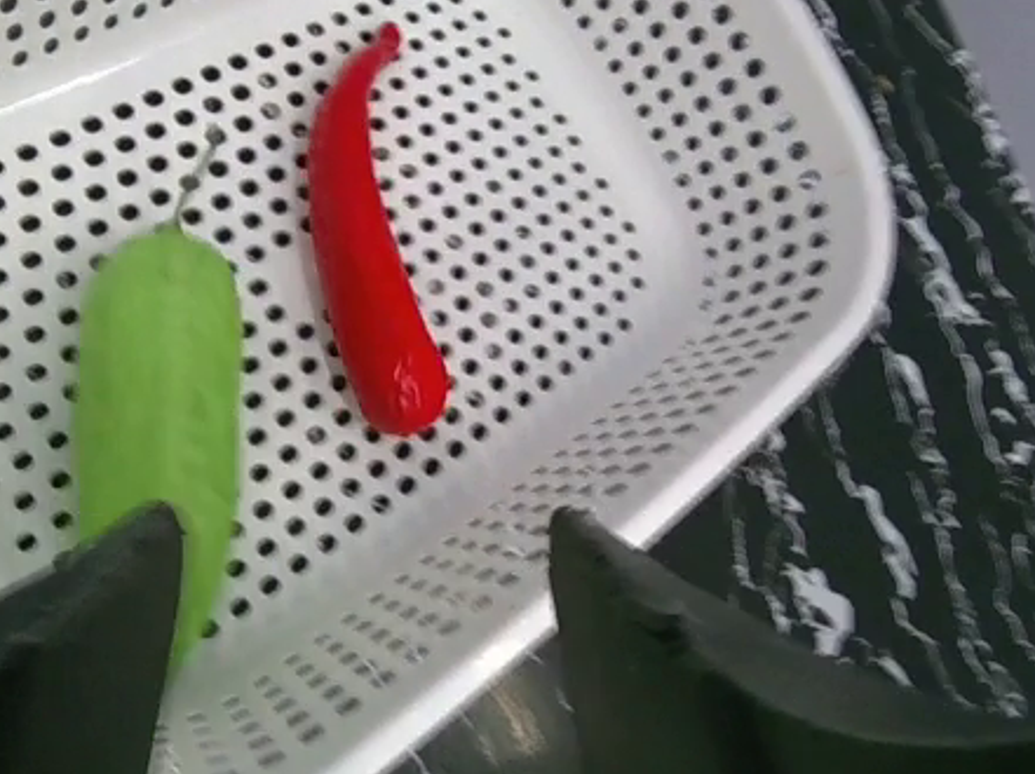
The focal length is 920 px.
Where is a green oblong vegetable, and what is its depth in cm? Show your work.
Pixel: (163, 331)
Edge pixels: (73, 440), (237, 443)
Apparent span = √((237 − 73)² + (443 − 440)²) = 164 px
Actual span ≈ 4.5 cm
Distance from the camera = focal length × actual span / apparent span = 920 × 4.5 / 164 = 25.2 cm
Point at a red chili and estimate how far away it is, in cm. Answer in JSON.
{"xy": [388, 350], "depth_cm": 29.1}
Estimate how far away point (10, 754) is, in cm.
8.0
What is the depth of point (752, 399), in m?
0.28
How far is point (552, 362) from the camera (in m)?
0.35
